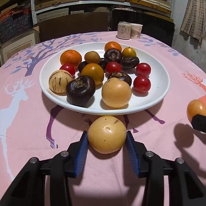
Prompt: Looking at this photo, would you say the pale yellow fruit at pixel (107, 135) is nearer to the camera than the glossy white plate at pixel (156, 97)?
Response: Yes.

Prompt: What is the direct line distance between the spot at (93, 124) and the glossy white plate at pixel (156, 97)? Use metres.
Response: 0.095 metres.

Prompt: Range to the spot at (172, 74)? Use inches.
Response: 9.7 inches.

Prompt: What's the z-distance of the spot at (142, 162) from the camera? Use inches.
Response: 2.7 inches.

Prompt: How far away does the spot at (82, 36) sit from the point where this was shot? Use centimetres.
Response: 46.5 centimetres.

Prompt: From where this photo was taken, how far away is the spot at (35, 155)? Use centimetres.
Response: 10.9 centimetres.

